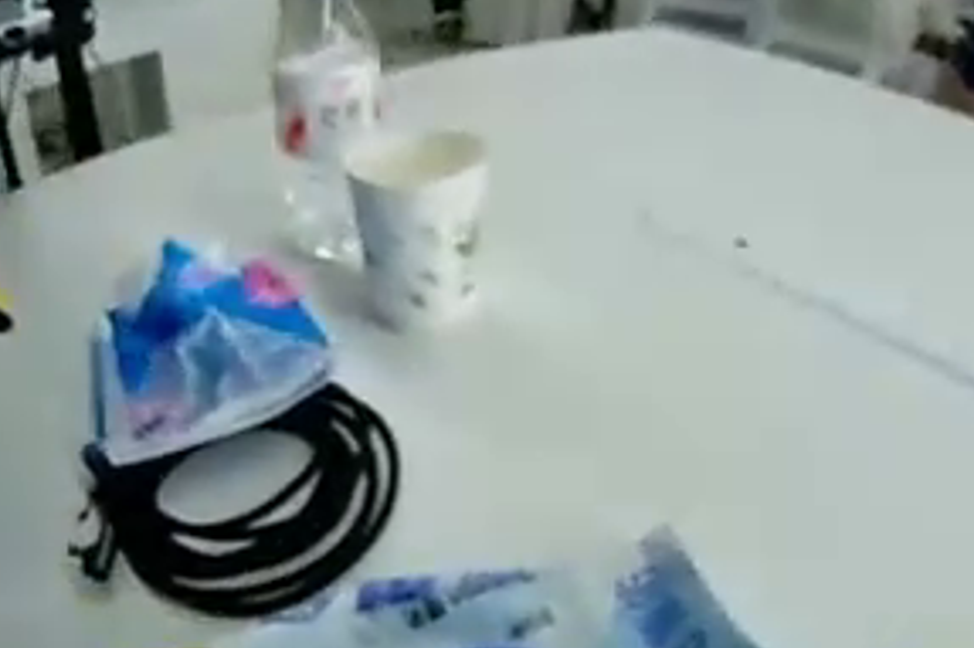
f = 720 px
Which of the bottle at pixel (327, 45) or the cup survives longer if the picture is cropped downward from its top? the cup
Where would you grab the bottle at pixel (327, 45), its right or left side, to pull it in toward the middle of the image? right
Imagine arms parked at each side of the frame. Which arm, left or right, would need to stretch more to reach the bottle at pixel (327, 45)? right
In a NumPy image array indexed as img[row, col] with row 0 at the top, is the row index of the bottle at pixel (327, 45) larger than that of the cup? no
